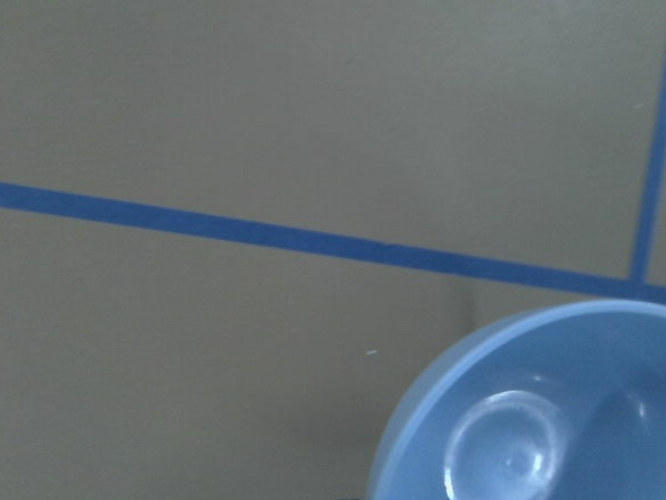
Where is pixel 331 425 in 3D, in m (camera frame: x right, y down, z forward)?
(-0.001, 0.081, 0.241)

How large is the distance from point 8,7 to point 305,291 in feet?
0.555

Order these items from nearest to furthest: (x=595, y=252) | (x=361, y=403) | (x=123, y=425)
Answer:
(x=123, y=425), (x=361, y=403), (x=595, y=252)

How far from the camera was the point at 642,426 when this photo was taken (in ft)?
0.620

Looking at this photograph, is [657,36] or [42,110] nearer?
[42,110]

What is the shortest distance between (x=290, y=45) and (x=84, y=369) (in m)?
0.166

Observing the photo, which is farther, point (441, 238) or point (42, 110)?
point (441, 238)

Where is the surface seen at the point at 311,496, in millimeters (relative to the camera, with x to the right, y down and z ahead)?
(-10, 113, 239)

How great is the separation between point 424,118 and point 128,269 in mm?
149

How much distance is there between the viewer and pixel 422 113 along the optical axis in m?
0.245

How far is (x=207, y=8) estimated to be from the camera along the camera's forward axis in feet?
0.738

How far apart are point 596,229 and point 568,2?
11.3cm

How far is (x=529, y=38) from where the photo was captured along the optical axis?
0.254 metres

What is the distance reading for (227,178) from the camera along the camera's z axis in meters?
0.229

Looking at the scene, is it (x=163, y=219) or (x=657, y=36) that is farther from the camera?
(x=657, y=36)

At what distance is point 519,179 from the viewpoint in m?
0.255

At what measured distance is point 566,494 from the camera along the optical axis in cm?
19.8

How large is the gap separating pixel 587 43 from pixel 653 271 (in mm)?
121

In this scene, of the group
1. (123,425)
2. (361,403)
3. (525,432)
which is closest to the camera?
(525,432)

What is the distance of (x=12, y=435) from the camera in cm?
21.4

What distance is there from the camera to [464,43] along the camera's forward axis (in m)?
0.248

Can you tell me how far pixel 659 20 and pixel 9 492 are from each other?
376 mm

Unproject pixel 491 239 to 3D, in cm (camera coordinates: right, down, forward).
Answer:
(7.7, -0.5, 25.4)
